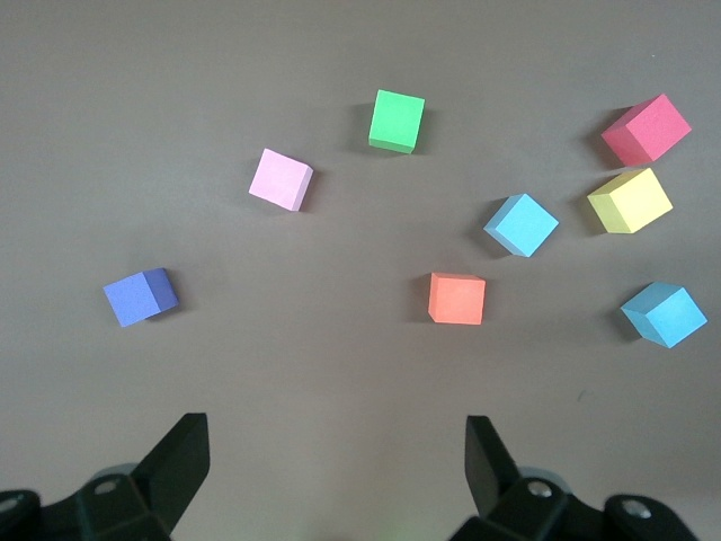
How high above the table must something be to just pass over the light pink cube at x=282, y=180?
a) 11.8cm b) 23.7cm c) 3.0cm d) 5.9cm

d

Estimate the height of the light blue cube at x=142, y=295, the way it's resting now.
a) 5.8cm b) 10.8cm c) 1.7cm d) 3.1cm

a

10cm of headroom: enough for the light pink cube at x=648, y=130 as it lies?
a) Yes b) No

a

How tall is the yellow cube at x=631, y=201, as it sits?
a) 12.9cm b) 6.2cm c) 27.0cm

b

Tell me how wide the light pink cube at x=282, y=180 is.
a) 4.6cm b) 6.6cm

b

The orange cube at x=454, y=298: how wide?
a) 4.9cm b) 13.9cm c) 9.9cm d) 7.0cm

d

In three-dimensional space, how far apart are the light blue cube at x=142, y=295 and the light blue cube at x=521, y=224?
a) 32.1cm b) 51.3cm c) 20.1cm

b

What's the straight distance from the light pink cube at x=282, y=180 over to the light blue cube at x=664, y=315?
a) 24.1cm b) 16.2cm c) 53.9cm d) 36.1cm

c

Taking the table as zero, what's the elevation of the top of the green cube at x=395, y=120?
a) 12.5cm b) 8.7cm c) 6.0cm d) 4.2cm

c

